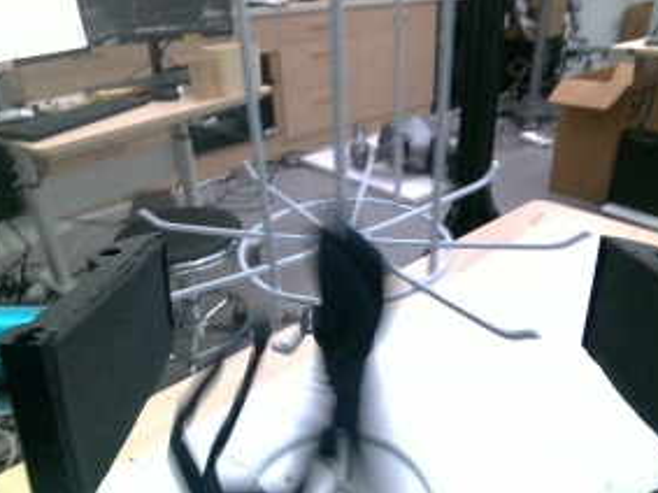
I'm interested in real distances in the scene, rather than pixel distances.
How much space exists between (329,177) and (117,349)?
2.590 meters

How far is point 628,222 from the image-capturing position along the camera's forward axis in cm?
202.5

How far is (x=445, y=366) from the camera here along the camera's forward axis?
45.7cm

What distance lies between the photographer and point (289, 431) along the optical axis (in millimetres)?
399

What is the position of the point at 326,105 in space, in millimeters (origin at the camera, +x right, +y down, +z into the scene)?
(-14, -851, 3020)

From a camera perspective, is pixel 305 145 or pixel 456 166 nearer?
pixel 456 166

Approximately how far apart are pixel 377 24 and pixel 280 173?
115.6cm

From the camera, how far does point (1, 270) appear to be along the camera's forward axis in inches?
72.66

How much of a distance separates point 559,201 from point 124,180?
1.822 m

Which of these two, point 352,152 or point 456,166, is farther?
point 352,152

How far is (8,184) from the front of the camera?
7.541 feet

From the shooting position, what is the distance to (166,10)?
165.5cm

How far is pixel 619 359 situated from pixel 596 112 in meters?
2.304

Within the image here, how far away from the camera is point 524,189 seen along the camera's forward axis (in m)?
2.381

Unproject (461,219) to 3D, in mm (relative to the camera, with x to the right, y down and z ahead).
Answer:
(401, -82, 1527)

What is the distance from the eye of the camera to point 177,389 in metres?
0.455

